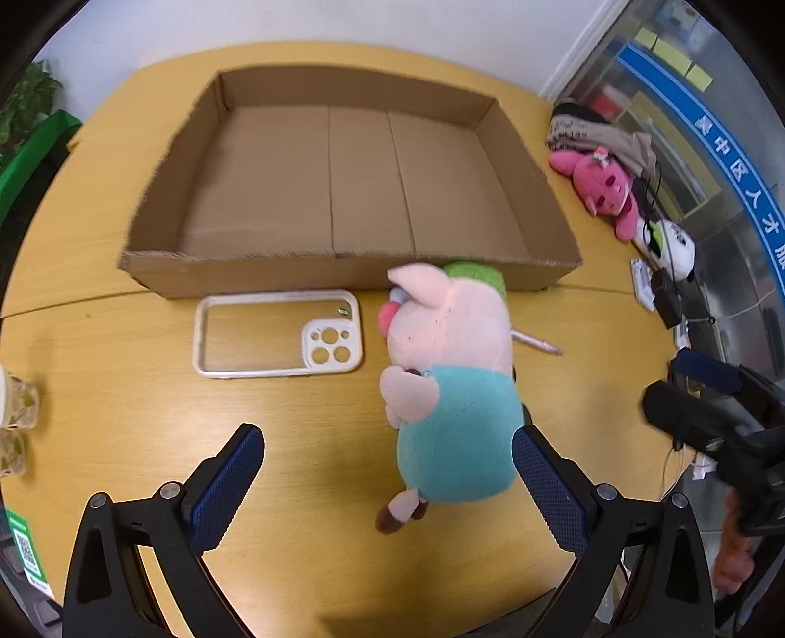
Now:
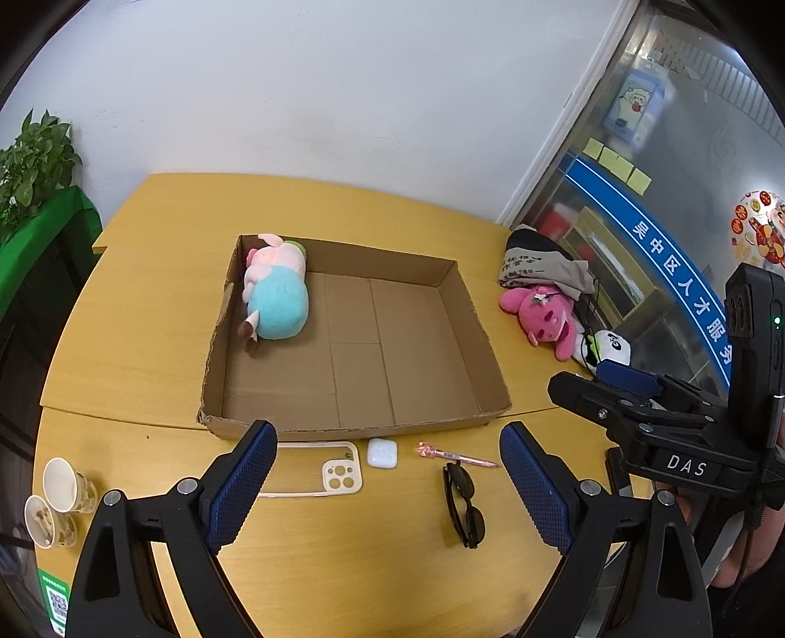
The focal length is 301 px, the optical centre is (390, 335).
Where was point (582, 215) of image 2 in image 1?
[637, 101]
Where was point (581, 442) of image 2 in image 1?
[645, 347]
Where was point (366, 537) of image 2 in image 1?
[364, 444]
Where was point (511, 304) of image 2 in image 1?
[564, 164]
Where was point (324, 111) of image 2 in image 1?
out of view
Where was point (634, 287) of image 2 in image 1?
[697, 184]
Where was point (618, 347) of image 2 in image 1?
[683, 242]
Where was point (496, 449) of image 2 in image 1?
[555, 327]
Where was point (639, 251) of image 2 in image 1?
[702, 147]
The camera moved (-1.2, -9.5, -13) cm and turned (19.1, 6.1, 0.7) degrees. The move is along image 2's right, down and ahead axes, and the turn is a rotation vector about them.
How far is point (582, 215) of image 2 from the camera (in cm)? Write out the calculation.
In image 1: (637, 101)
Lens distortion: too large to triangulate
Depth by eye ≈ 87.0 cm
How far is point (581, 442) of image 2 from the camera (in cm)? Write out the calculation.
In image 1: (645, 347)
Lens distortion: too large to triangulate
Depth by eye ≈ 54.9 cm
